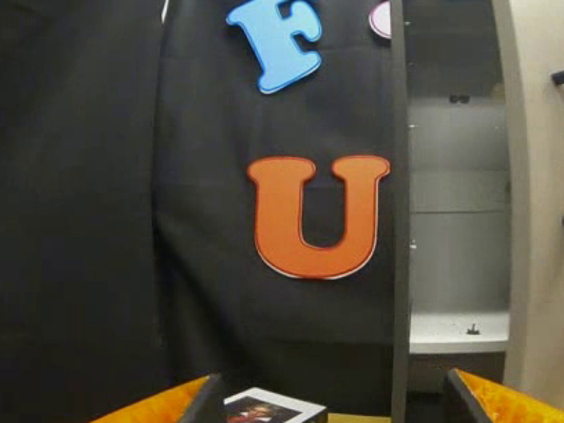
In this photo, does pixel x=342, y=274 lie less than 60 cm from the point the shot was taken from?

no

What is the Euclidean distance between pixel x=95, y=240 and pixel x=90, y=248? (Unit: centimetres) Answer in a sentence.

The real-world distance between pixel x=95, y=240 and pixel x=90, y=248 is approximately 2.4 cm.

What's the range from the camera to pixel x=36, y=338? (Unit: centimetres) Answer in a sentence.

The z-distance from the camera to pixel x=36, y=338 is 76.2 cm.

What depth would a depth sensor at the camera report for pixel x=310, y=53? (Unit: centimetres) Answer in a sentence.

The distance from the camera to pixel x=310, y=53 is 98.5 cm.

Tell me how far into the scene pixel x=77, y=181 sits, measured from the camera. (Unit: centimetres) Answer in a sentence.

From the viewpoint of this photo, pixel x=77, y=181 is 85.7 cm away.

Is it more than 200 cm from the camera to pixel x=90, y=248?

no

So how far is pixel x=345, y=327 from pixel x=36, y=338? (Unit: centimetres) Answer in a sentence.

Measured point to point, pixel x=345, y=327 and pixel x=36, y=338 are 63.4 cm apart.

